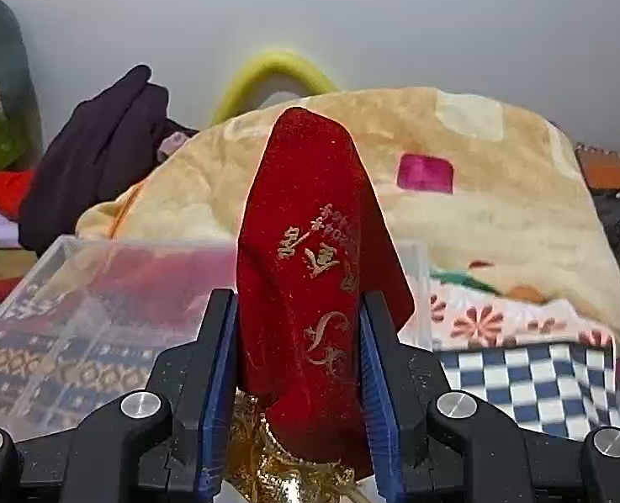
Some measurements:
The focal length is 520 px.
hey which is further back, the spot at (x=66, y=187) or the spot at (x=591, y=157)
the spot at (x=591, y=157)
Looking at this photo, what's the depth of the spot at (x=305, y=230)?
0.104 m
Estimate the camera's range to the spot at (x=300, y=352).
0.102 m
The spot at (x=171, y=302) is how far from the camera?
0.357 m
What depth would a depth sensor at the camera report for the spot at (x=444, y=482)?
0.070 m
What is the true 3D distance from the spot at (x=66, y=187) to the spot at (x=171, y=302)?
0.628 m
